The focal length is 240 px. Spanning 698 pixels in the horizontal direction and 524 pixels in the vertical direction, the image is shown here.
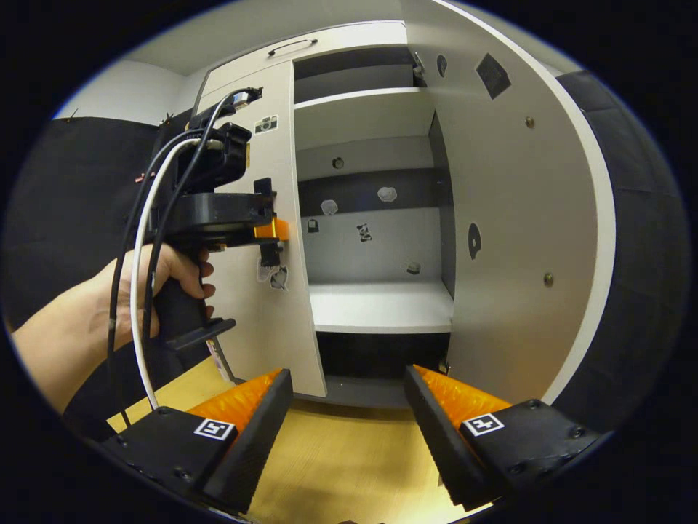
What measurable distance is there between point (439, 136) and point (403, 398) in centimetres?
60.4

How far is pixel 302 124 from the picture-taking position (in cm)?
42.1

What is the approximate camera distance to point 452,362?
300 millimetres

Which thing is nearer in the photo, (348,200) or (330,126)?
(330,126)

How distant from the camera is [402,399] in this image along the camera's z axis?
1.240ft

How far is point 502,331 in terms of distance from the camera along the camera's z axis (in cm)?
14.9

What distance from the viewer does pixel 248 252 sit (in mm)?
362

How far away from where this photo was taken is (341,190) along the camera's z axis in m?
0.60

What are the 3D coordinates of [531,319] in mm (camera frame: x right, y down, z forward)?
(112, 38, 105)

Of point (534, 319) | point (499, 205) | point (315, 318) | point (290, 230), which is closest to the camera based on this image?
point (534, 319)

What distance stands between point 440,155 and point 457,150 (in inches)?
8.70

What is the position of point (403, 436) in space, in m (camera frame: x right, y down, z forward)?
(0.124, 0.432, 0.361)

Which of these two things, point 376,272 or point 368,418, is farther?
point 376,272

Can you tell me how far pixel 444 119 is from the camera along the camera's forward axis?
24.0 cm

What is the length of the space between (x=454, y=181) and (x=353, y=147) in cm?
40.1

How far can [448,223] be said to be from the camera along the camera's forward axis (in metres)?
0.46

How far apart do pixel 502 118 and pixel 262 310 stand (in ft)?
1.44

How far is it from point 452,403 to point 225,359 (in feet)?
1.75

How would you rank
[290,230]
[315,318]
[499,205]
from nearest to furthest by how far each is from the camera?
[499,205]
[290,230]
[315,318]

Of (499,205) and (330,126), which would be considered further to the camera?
(330,126)

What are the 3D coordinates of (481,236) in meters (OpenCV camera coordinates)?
(0.130, -0.028, 0.200)

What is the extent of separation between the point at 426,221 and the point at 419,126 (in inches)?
11.03

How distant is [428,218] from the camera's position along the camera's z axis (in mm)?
564
